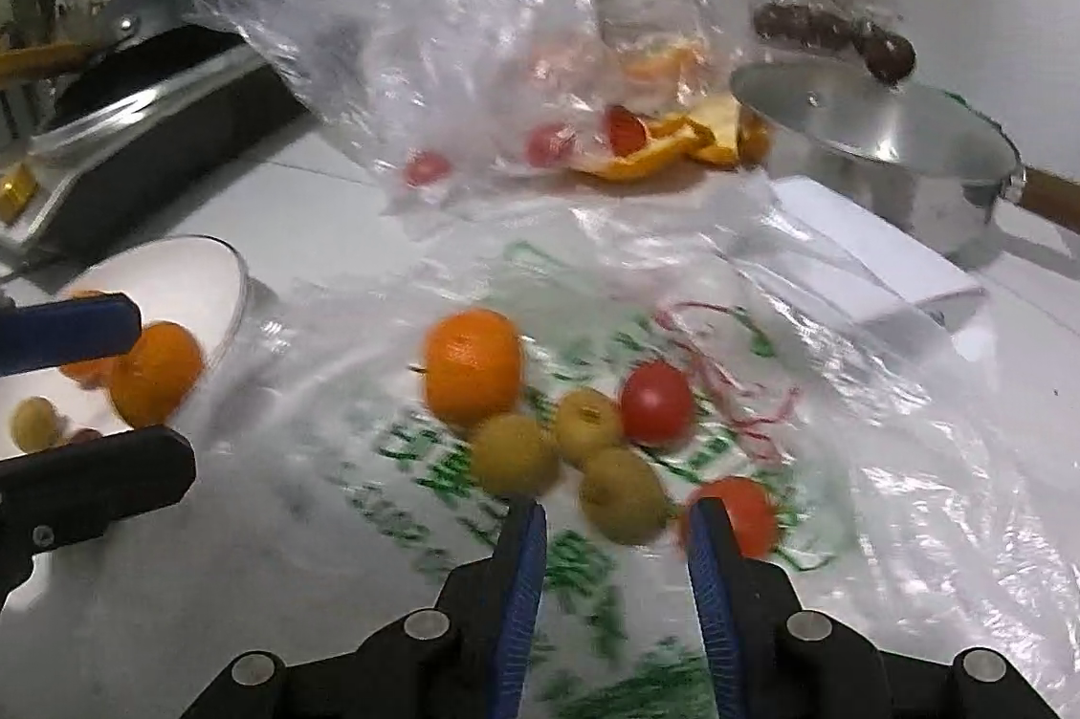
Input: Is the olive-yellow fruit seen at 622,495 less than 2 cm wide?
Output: No
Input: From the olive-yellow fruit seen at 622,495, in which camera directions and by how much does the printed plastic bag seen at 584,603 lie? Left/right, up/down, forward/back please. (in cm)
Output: 1.0 cm to the left / 3.1 cm down / 0.4 cm back
